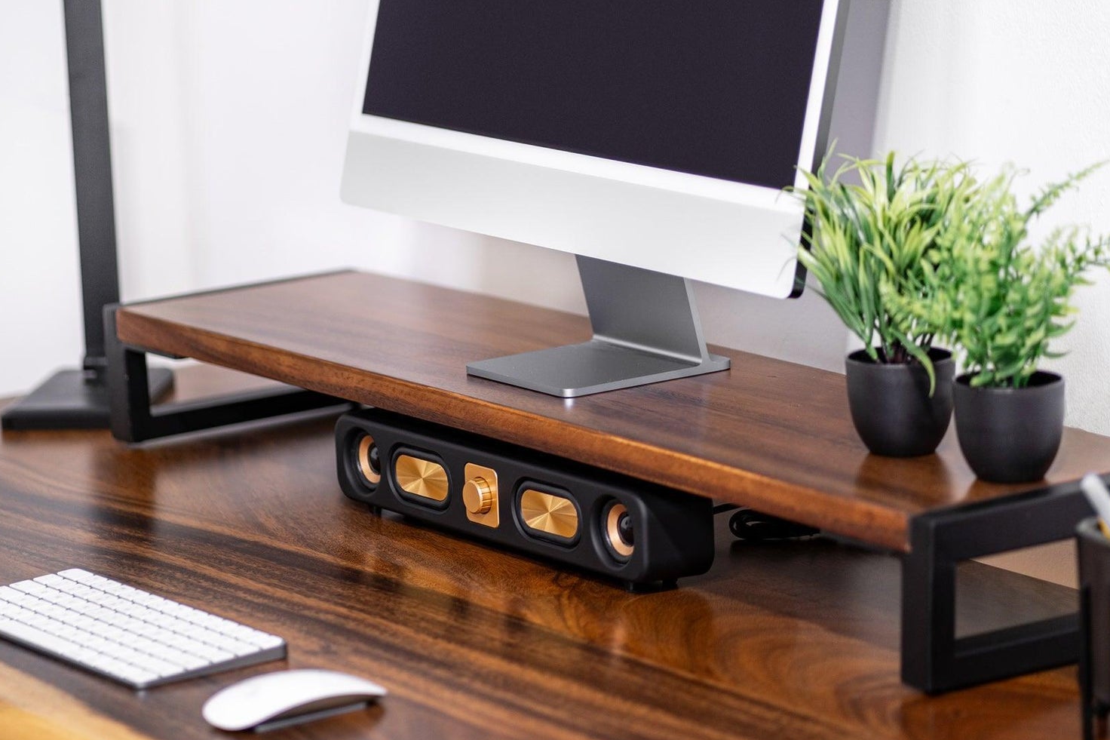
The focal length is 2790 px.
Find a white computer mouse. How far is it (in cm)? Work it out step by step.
Pixel: (287, 699)
Opposite edges: (201, 711), (379, 686)
Size in the image = √((379 − 201)² + (711 − 686)²) = 180 px
True size ≈ 9.3 cm
Depth = focal length × true size / size in the image = 2790 × 9.3 / 180 = 144.2 cm
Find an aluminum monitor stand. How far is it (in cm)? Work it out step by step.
Pixel: (618, 339)
Opposite edges: (472, 375), (694, 312)
Size in the image = √((694 − 472)² + (375 − 312)²) = 231 px
True size ≈ 14.5 cm
Depth = focal length × true size / size in the image = 2790 × 14.5 / 231 = 175.1 cm
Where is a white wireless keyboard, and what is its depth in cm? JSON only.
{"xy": [114, 627], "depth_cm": 157.2}
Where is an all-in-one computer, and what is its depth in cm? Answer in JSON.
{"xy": [620, 7], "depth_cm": 170.8}
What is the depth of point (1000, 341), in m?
1.48
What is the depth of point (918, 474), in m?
1.51
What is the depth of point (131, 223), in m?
2.43
